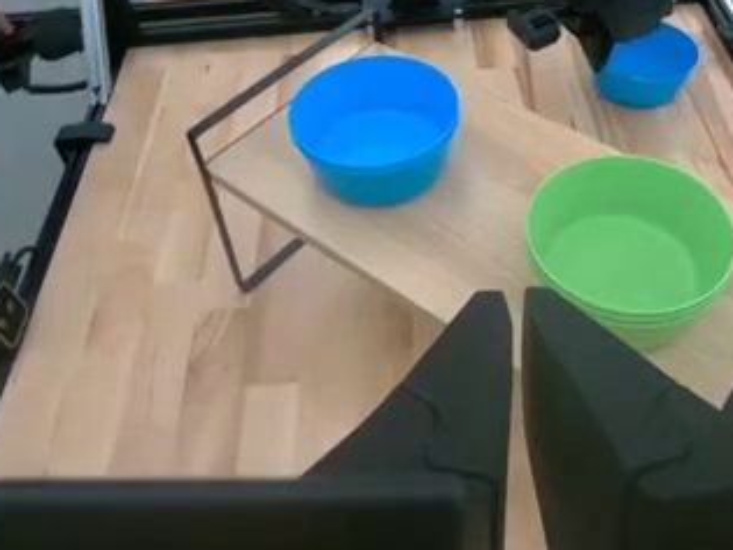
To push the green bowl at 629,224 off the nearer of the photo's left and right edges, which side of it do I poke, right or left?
left
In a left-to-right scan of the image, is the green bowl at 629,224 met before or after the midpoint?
after
